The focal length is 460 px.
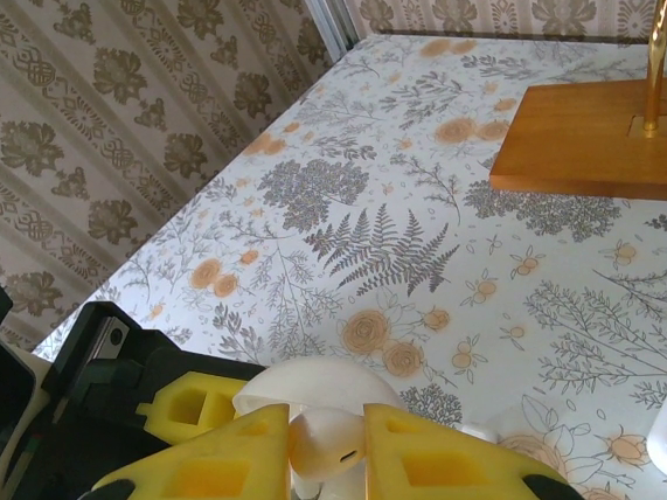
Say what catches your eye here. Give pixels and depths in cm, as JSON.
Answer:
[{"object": "white earbud", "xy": [334, 444], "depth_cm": 8.8}]

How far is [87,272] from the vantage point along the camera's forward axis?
0.640 meters

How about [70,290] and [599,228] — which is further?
[70,290]

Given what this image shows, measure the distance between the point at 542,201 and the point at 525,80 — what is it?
177 mm

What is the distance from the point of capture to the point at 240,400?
11.4 cm

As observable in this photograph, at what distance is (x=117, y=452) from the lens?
0.138 m

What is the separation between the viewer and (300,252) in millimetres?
458

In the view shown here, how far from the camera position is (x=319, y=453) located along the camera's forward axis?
8.7cm

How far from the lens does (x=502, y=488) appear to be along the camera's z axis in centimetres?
6.1

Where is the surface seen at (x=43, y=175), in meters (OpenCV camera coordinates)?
(-0.367, -0.094, 0.564)

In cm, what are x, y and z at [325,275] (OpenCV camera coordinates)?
(-0.8, 2.3, 42.4)

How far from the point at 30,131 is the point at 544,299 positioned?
587 millimetres

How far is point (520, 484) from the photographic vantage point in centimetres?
6.1

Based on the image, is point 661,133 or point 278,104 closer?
point 661,133

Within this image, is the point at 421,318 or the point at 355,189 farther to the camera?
the point at 355,189

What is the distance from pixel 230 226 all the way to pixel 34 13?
324 mm

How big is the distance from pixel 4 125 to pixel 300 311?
1.393ft

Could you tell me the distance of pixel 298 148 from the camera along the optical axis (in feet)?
1.909
